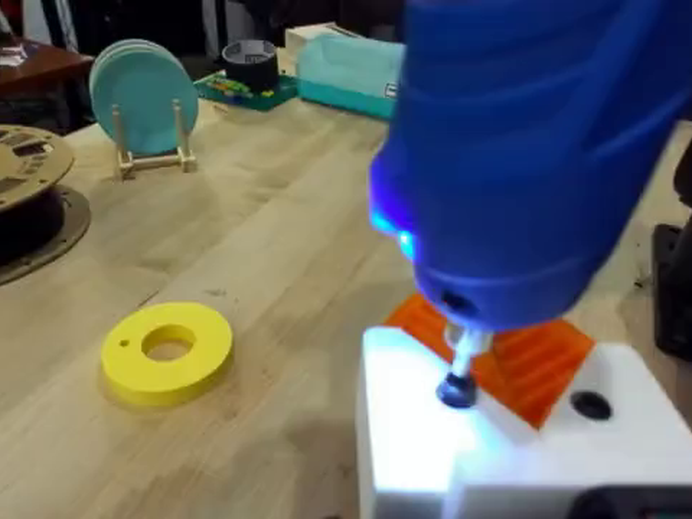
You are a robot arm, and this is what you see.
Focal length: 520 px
<question>dist pixel (x=493, y=157) to the rack at (x=153, y=163)? Measure in metres. Format: JSON</question>
<answer>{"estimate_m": 0.579}</answer>
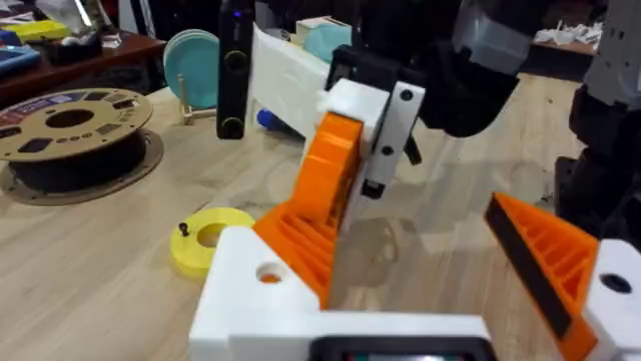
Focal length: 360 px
<question>dist the tiny dark screw at (x=184, y=230) to pixel (x=91, y=270)? Measure in metres. Format: JSON</question>
<answer>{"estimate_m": 0.095}</answer>
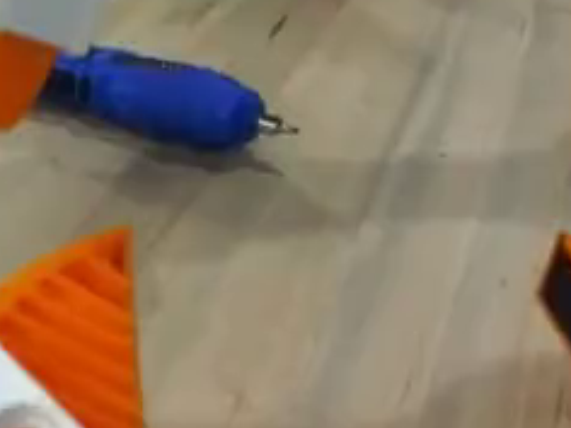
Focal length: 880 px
<question>dist the blue screwdriver at (x=143, y=95) to pixel (x=187, y=37)? Measure in metres. Format: JSON</question>
<answer>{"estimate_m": 0.158}</answer>
